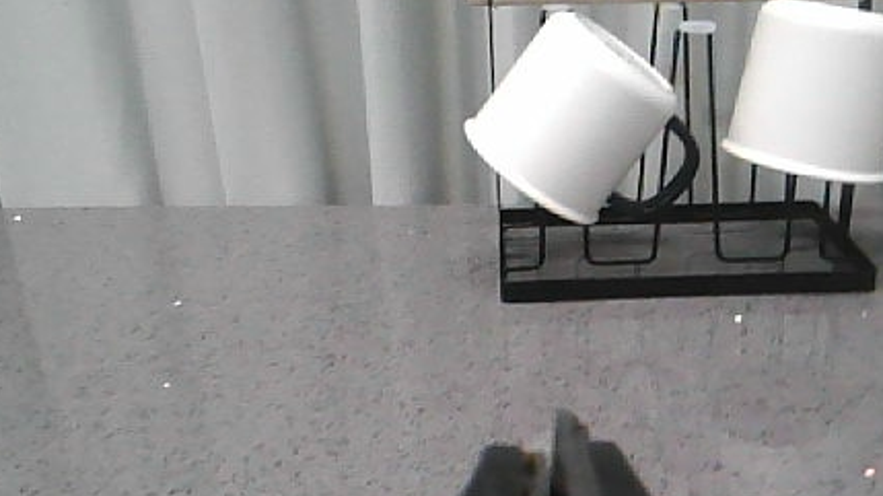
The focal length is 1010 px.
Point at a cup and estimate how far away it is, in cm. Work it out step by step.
Position in the image: (826, 75)
Edge pixels: (818, 175), (864, 11)
Span in pixels = √((864 − 818)² + (175 − 11)²) = 170 px
Real span ≈ 8.6 cm
Depth = focal length × real span ÷ span in pixels = 1010 × 8.6 ÷ 170 = 51.1 cm
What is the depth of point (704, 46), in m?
0.623
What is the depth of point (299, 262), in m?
0.674
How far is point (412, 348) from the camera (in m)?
0.558
